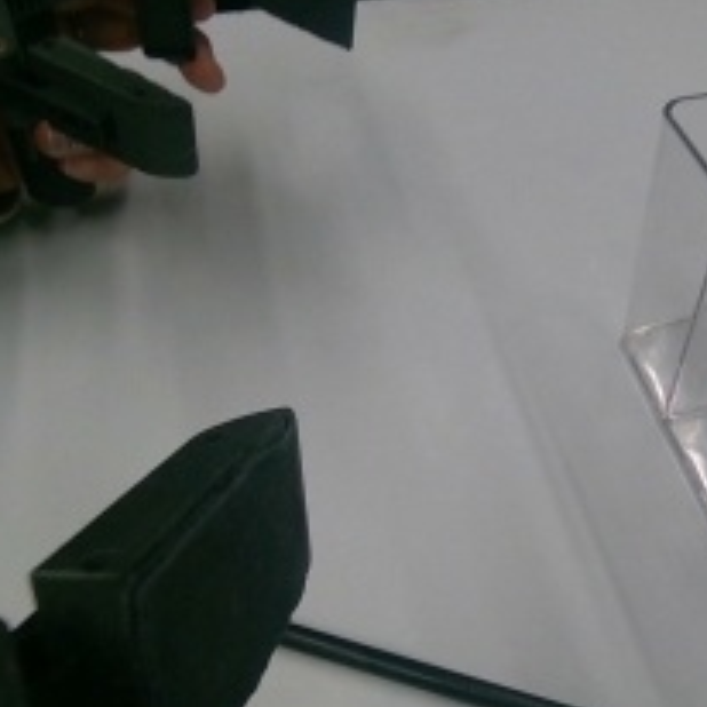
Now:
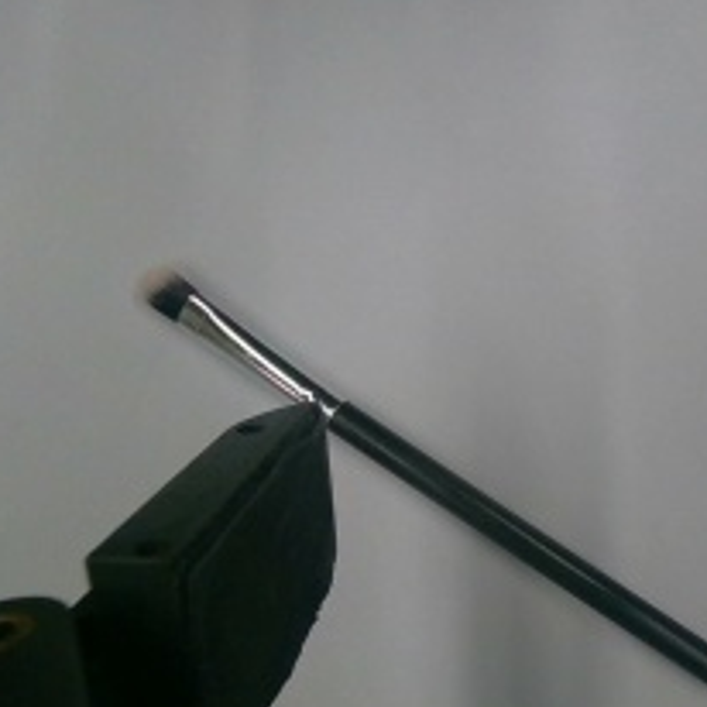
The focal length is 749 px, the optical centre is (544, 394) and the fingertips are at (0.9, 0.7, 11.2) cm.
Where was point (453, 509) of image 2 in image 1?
[373, 671]
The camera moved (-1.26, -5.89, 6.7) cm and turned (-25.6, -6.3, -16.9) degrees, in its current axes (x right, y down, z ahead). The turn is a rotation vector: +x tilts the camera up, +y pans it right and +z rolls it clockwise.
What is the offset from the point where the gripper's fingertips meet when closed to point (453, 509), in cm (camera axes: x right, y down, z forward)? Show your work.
Match in image 1: (373, 671)
Lens distortion: small
Corrected for the turn = (373, 671) rotated by (25.6, 6.3, 16.9) degrees = (444, 282)
Parallax in y = 282 - 509 = -227 px
Pixels from centre = 282 - 394 = -112 px
Depth = (focal length * move down - pixels from centre * move ahead) / parallax = (749 * (-5.89) - (-112) * 6.7) / (-227) = (-4411.61 - (-750.4)) / (-227) = -3661.21 / (-227) = 16.1 cm
Right of the camera = (x - centre x) * depth / focal length = (453 - 544) * 16.1 / 749 = -2.0 cm
Down from the camera = (y - centre y) * depth / focal length = (509 - 394) * 16.1 / 749 = 2.5 cm
Offset = (right, down, depth) - fingertips = (-2.0, 2.5, 16.1) - (0.9, 0.7, 11.2) = (-2.9, 1.8, 4.9) cm
Between the fingers? no
